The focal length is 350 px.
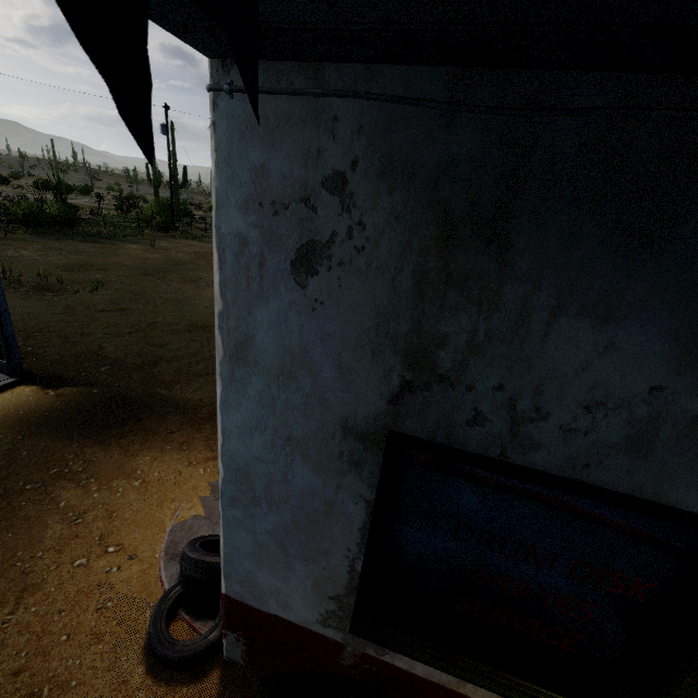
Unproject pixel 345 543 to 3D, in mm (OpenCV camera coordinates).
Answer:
(-23, 1152, 2064)

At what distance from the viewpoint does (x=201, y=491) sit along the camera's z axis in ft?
14.5

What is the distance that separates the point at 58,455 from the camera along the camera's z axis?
4684mm

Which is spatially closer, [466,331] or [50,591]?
[466,331]

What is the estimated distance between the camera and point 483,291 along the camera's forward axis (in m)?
1.39

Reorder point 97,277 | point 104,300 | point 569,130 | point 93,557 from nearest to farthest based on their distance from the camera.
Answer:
1. point 569,130
2. point 93,557
3. point 104,300
4. point 97,277

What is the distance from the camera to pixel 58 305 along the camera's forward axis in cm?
974

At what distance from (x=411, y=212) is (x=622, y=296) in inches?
32.4

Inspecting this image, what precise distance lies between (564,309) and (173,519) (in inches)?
174

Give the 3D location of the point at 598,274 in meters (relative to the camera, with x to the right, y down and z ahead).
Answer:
(0.90, -0.27, 1.26)

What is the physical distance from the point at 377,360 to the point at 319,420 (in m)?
0.48

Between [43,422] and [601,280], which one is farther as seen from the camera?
[43,422]

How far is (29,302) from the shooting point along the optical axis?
9.70m

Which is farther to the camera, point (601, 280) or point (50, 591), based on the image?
point (50, 591)

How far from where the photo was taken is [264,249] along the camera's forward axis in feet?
5.22

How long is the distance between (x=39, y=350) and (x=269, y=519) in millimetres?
7878

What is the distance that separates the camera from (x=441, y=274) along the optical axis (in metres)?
1.41

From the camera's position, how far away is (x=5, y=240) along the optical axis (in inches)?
661

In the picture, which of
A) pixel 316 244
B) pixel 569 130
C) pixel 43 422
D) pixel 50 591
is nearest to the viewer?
pixel 569 130

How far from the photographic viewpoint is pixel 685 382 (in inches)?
50.8

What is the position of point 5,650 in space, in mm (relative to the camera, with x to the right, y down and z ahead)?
(-2666, 2344, 2713)

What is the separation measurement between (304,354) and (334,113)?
1.01 metres

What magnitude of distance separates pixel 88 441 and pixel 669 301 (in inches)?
249
